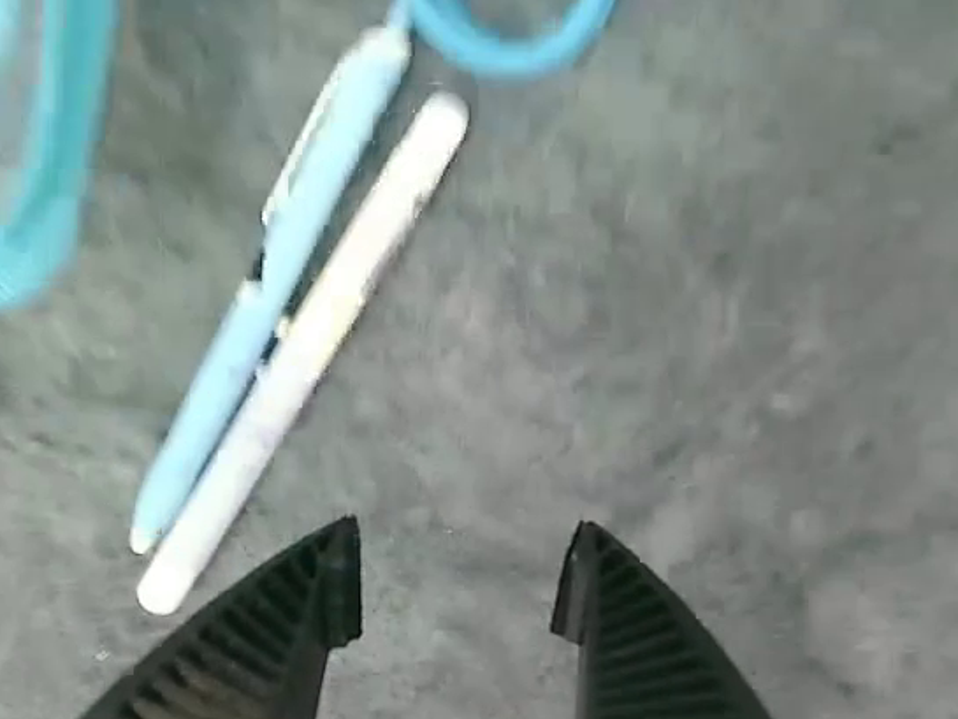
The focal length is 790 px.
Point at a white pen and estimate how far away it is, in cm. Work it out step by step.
Position in the image: (420, 159)
Opposite edges: (282, 342), (326, 368)
Size in the image = sqrt((326 - 282)**2 + (368 - 342)**2) = 51 px
True size ~ 1.2 cm
Depth = focal length * true size / size in the image = 790 * 1.2 / 51 = 18.6 cm
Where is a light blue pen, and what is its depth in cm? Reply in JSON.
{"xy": [357, 92], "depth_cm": 17.2}
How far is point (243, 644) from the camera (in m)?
0.098
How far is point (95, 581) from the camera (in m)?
0.203
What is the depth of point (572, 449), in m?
0.199
